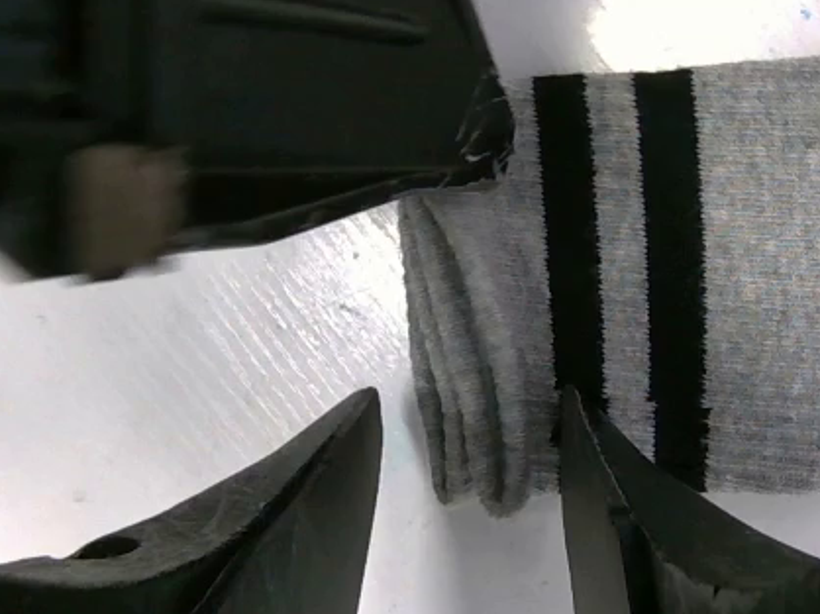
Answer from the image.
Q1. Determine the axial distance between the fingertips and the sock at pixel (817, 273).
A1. 0.016 m

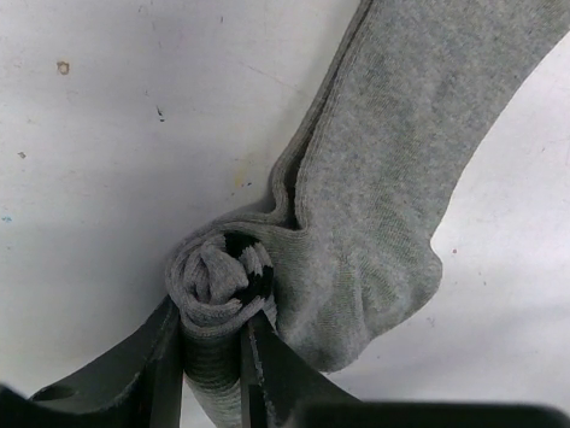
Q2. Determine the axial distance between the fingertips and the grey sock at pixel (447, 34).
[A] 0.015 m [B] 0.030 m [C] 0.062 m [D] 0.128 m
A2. [C]

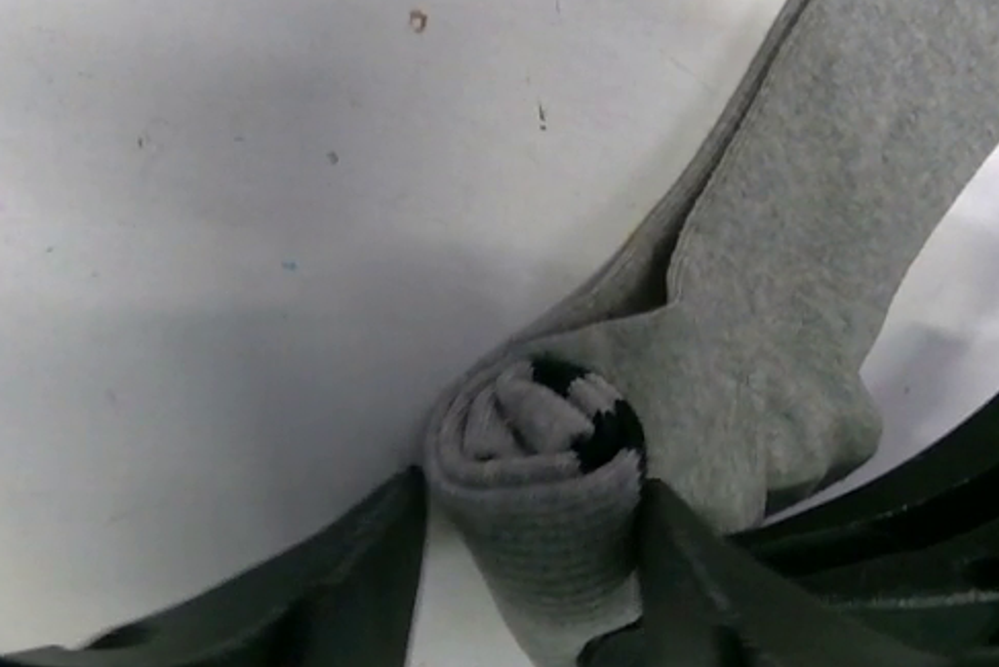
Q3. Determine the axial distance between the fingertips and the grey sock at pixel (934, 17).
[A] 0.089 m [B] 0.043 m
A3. [A]

